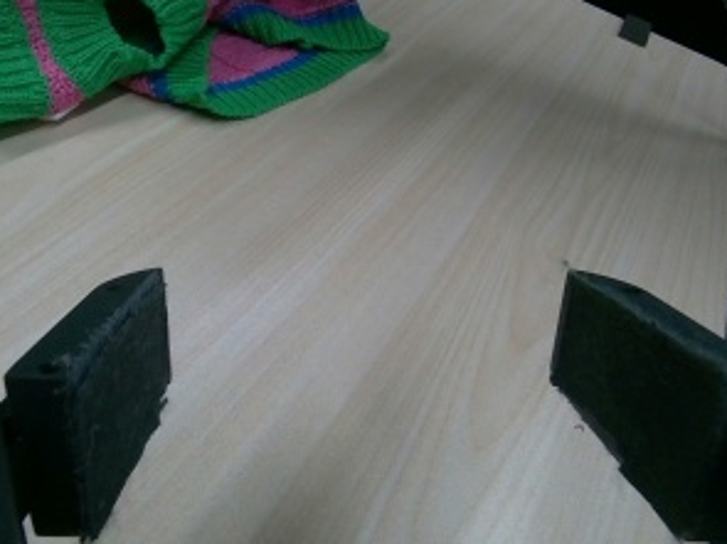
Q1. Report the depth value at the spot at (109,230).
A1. ~170 millimetres

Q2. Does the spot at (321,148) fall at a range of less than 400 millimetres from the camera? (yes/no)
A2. yes

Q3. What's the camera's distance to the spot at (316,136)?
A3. ~231 millimetres

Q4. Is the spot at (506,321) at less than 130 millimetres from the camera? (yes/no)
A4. no

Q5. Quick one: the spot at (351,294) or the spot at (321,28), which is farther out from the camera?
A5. the spot at (321,28)

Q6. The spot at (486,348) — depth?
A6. ~184 millimetres

